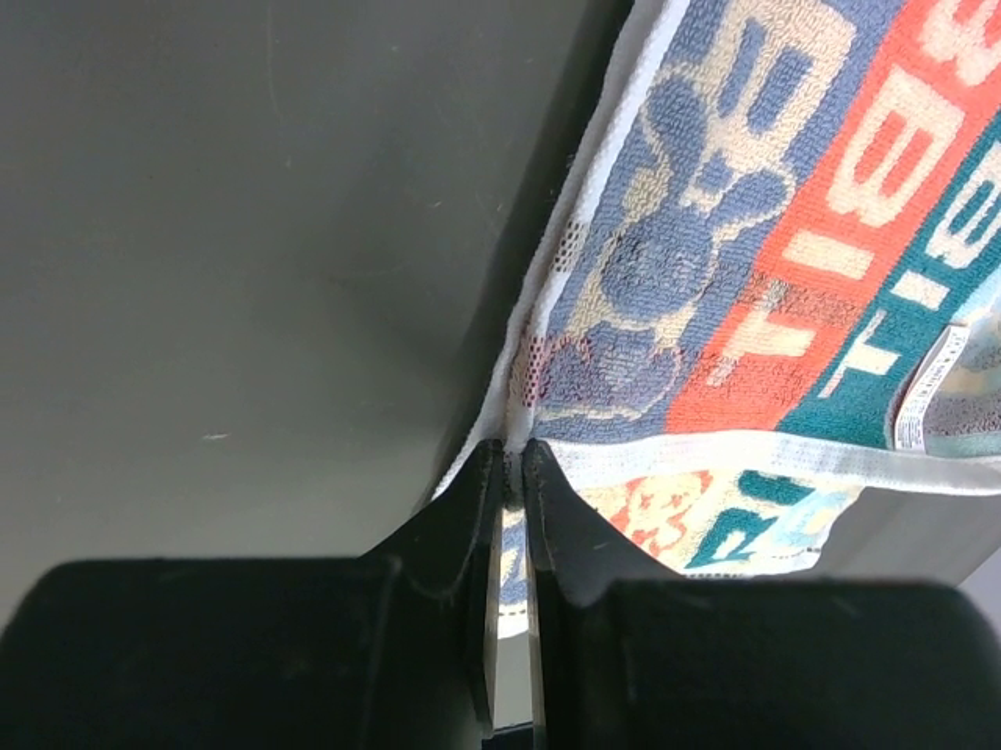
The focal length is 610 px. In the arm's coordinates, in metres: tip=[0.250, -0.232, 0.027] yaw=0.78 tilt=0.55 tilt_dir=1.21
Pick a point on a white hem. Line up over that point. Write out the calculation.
White hem: pixel (516, 422)
Going straight down, the gripper lands at: (485, 419)
Gap right in the picture ≈ 0.003 m
Gap up in the picture ≈ 0.009 m
Picture right, in the arm's axes = (cos(yaw), sin(yaw)) = (cos(0.78), sin(0.78)) = (0.711, 0.703)
Picture up, in the arm's axes = (-sin(yaw), cos(yaw)) = (-0.703, 0.711)
Move = gap right · picture right + gap up · picture up = 0.003 · (0.711, 0.703) + 0.009 · (-0.703, 0.711) = (-0.004, 0.009) m
Target = tip + move = (0.250, -0.232) + (-0.004, 0.009) = (0.246, -0.223) m
Distance to move = √((-0.004)² + 0.009²) = 0.010 m
Lined up before moving (within 0.02 m)? 0.010 < 0.02, so yes
